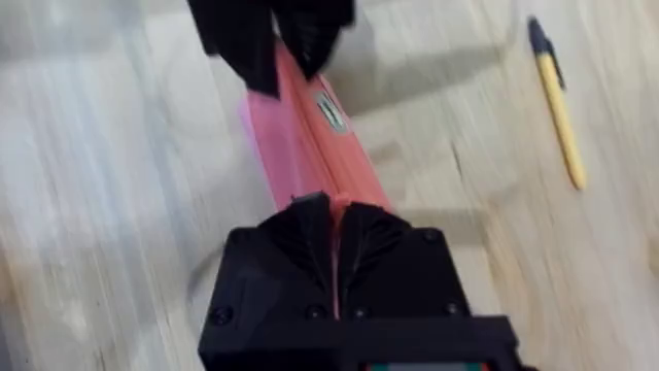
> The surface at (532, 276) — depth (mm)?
317 mm
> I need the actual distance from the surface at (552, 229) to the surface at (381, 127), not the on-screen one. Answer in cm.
16.8 cm
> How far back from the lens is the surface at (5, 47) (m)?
0.327 m
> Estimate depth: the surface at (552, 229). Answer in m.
0.318 m
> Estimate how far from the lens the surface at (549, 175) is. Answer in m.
0.320 m
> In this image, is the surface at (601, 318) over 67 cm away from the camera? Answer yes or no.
no
